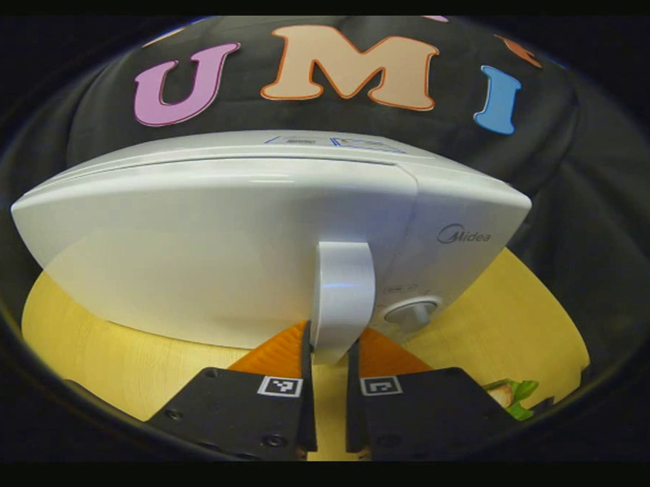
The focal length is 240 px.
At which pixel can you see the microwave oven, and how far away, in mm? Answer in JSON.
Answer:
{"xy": [214, 246], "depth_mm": 101}

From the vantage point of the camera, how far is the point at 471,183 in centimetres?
8.6

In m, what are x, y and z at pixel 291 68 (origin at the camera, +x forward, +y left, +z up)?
(0.326, 0.067, 0.387)

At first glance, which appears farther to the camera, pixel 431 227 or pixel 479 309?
pixel 479 309

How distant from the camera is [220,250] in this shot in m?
0.103

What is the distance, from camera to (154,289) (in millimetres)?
128

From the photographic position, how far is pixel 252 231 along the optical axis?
95 mm

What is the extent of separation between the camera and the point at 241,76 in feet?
1.071

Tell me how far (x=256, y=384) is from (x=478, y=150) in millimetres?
596

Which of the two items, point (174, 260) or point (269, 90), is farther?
point (269, 90)

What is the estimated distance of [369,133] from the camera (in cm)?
44.1

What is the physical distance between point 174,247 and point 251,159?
6.4 centimetres

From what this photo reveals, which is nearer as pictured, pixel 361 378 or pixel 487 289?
pixel 361 378

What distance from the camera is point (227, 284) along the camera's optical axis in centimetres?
12.1

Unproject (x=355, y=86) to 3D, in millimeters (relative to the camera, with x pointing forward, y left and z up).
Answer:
(362, -60, 358)

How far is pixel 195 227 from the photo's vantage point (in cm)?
9.3

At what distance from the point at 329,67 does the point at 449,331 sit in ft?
1.825

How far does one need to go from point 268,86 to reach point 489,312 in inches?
23.99
